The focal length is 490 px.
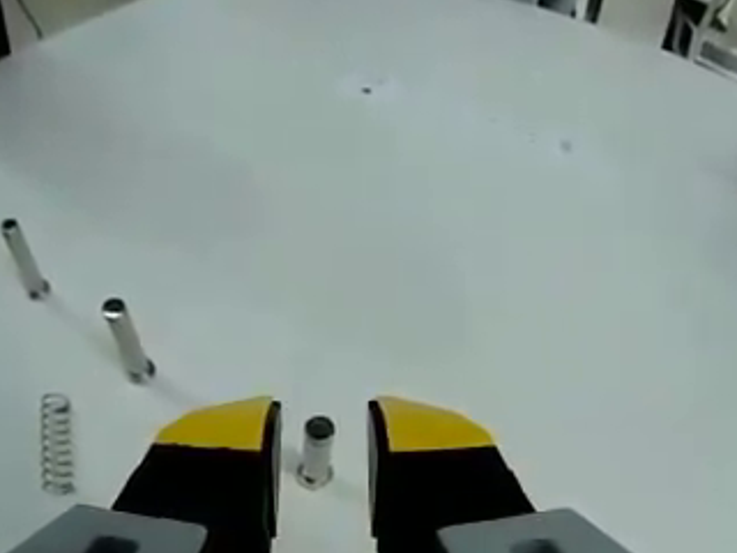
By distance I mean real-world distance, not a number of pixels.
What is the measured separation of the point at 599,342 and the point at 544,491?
0.113 m

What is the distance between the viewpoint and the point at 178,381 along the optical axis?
242 millimetres

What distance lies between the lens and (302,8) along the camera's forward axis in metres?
0.685

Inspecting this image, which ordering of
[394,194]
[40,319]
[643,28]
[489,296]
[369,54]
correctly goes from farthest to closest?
[643,28] → [369,54] → [394,194] → [489,296] → [40,319]

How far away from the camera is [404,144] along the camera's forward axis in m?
0.426

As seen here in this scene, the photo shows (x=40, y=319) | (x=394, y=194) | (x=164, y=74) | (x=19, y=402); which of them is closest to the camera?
(x=19, y=402)

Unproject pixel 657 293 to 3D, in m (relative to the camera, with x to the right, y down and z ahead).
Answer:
(0.220, 0.022, 0.326)

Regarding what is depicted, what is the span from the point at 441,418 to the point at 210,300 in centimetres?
20.8

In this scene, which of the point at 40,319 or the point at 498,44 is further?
the point at 498,44

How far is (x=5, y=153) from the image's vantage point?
35.2cm

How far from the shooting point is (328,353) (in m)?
0.269

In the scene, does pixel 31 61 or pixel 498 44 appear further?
pixel 498 44

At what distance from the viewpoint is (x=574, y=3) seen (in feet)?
7.136

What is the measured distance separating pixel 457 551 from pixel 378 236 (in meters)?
0.285

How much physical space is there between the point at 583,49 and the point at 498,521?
835 millimetres

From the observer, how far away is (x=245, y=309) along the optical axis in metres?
0.281

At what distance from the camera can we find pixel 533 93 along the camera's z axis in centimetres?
54.2

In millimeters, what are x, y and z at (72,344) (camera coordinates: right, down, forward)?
(-167, 46, 243)

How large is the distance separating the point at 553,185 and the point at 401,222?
0.516 ft

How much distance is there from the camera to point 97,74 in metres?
0.468

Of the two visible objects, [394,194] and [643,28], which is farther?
[643,28]

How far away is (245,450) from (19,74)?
2.044 ft

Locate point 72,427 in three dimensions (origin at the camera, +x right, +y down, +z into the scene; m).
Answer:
(-0.146, 0.085, 0.210)
